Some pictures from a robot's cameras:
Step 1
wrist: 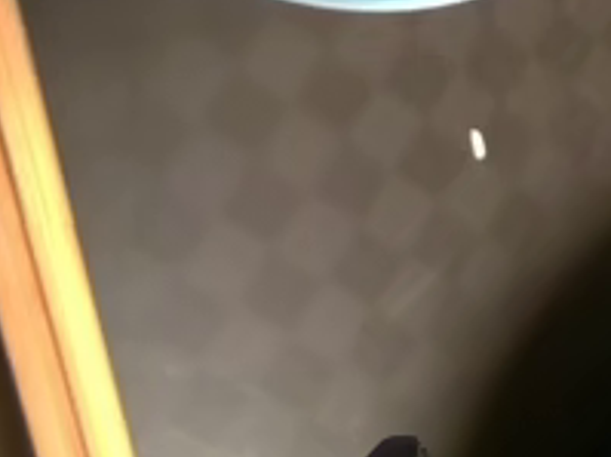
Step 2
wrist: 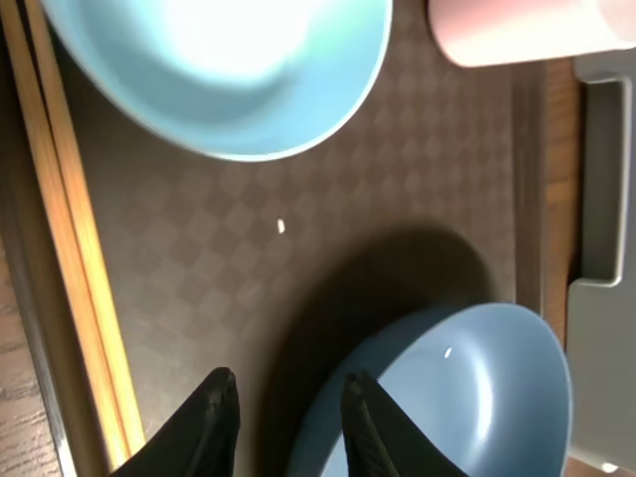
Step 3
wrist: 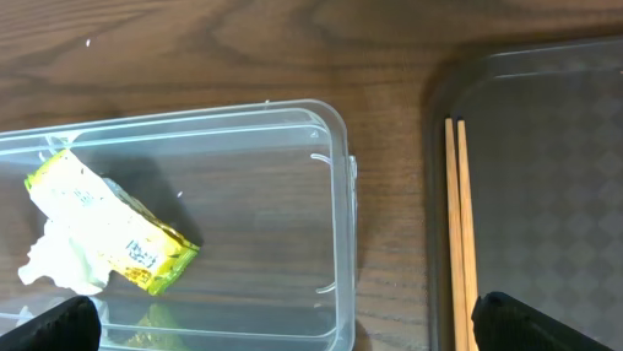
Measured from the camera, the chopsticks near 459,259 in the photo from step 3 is 10.3 in away.
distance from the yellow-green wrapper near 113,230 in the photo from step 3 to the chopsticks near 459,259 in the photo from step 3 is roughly 9.6 in
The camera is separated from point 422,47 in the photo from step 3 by 11.1 in.
